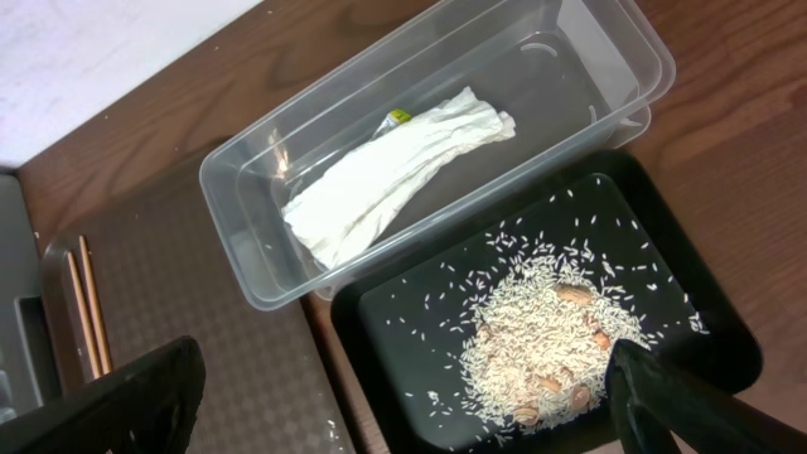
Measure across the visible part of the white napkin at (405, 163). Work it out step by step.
True size ≈ 19.5 cm
Opposite edges: (302, 242), (485, 102)
Size in pixels = √((485 − 302)² + (242 − 102)²) = 230 px
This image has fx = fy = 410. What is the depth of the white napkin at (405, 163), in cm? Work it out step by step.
Distance = focal length × true size ÷ size in pixels = 410 × 19.5 ÷ 230 = 34.8 cm
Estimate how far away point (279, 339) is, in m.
0.394
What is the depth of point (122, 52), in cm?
42.5
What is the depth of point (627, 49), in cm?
26.5
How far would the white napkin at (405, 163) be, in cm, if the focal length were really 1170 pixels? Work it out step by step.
Distance = focal length × true size ÷ size in pixels = 1170 × 19.5 ÷ 230 = 99.2 cm
